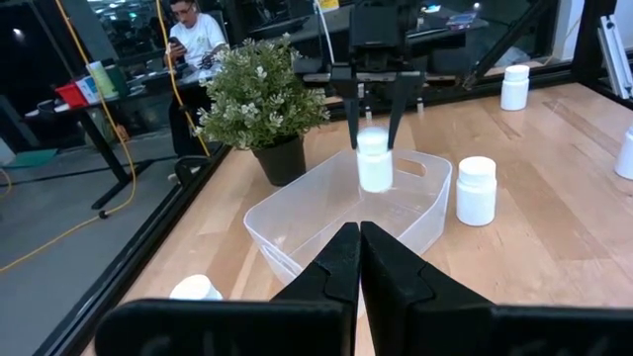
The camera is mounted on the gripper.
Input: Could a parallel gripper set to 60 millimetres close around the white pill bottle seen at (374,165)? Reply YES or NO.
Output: YES.
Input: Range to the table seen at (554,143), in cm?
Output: Depth: 45.7 centimetres.
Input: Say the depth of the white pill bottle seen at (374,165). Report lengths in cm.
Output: It's about 36.4 centimetres away.
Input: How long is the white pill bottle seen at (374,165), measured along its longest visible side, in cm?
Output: About 7.8 centimetres.
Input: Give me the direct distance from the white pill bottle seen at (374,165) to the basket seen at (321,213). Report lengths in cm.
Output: The distance is about 10.2 centimetres.
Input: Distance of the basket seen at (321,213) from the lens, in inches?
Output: It's 16.6 inches away.
